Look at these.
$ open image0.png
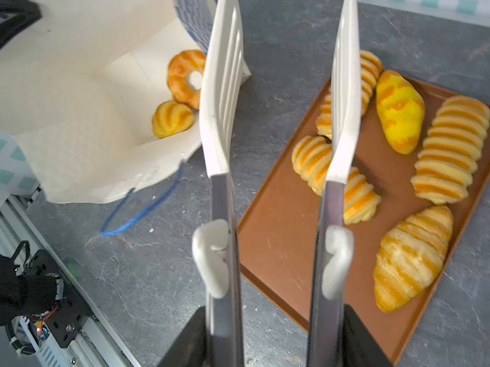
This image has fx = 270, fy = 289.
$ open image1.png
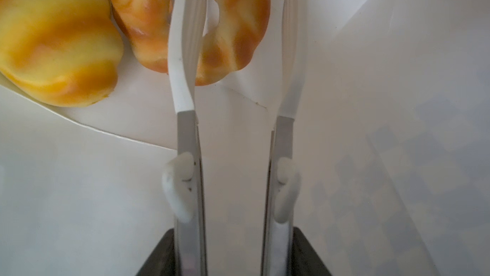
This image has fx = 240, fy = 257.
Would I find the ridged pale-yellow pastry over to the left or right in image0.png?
right
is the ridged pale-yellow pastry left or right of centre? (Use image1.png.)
left
